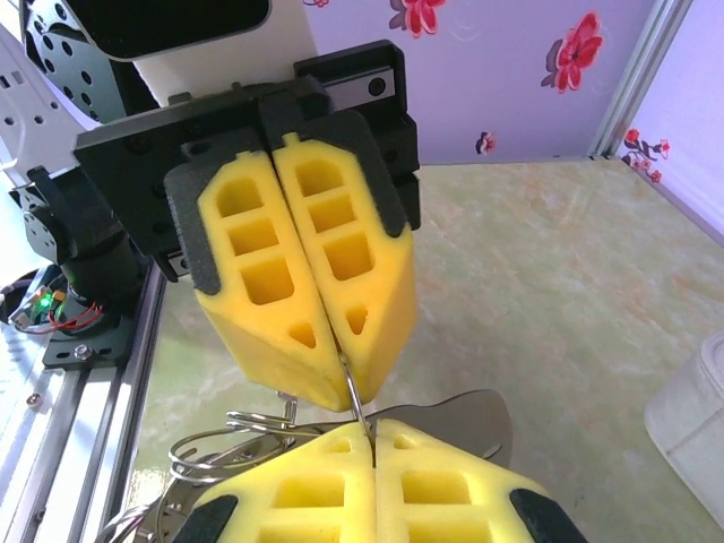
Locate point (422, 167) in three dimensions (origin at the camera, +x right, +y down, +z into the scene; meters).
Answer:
(0.089, -0.163, 0.687)

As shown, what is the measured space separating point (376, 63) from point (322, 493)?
12.2cm

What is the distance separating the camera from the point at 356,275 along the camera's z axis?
4.34 inches

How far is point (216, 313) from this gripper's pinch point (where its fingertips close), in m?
0.044

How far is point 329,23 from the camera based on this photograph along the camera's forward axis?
2.006 feet

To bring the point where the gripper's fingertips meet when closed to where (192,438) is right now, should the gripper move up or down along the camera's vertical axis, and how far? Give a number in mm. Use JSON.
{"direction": "down", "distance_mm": 93}

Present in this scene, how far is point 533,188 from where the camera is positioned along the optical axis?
0.662 metres

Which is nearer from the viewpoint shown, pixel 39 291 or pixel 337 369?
pixel 337 369

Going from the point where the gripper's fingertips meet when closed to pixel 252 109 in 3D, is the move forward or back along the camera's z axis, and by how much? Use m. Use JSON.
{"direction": "forward", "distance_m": 0.033}

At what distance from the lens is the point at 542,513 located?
58 mm

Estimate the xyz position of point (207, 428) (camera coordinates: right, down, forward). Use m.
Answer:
(-0.129, 0.127, 0.358)

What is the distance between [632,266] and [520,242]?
13.8 cm

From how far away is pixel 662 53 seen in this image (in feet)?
2.272

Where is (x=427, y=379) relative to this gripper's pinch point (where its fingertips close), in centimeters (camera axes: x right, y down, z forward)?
(5.5, 6.2, 31.3)

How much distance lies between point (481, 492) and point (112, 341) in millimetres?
422

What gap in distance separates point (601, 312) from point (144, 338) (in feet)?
1.563

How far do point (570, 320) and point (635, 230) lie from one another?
0.228 metres

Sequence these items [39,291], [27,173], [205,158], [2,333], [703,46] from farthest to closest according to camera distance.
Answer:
1. [703,46]
2. [39,291]
3. [2,333]
4. [27,173]
5. [205,158]

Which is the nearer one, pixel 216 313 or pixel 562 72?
pixel 216 313

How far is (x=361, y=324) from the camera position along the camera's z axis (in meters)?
0.099

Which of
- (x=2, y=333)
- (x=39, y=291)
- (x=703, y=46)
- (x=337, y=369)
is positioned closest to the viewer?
(x=337, y=369)

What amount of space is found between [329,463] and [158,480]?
1.044ft

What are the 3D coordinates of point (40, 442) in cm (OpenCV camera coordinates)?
(-25.4, 13.3, 34.1)

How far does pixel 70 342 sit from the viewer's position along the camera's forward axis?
0.399 metres

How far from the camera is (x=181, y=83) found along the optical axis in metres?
0.129

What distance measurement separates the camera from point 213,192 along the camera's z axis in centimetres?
10.9

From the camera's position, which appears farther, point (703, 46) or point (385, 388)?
point (703, 46)
